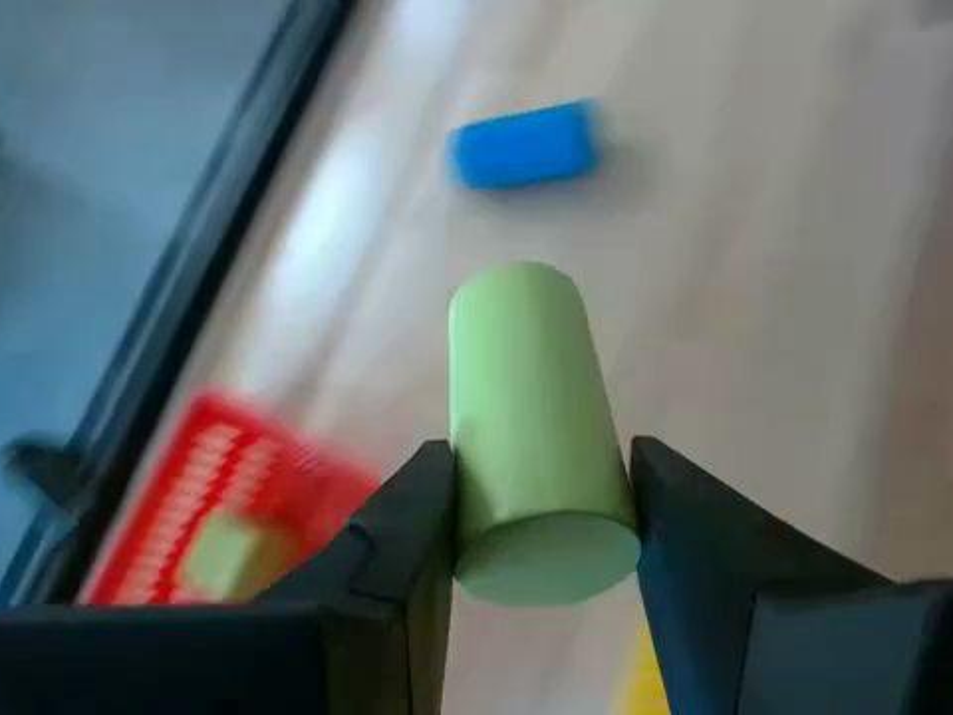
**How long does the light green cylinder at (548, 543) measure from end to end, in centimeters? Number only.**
6

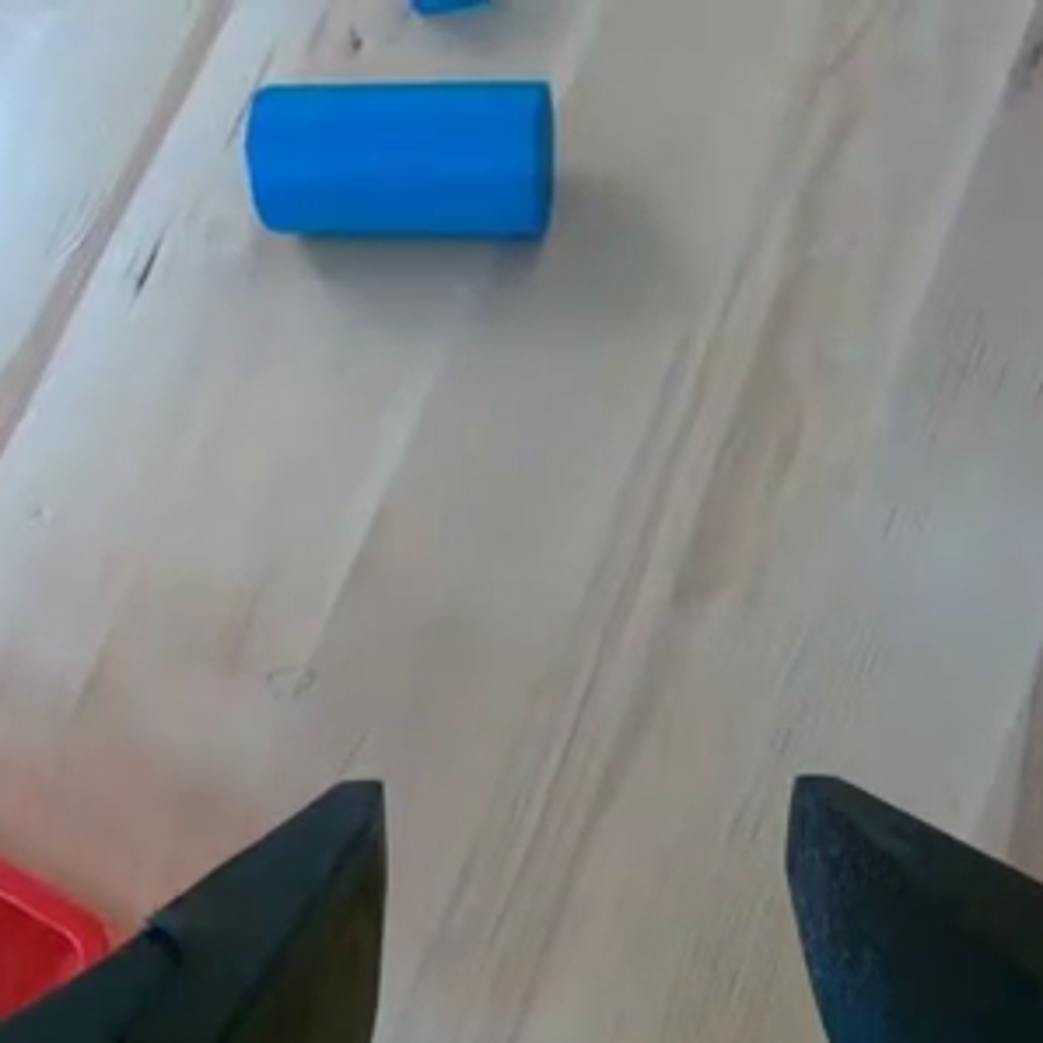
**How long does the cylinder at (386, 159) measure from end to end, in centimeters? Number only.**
6

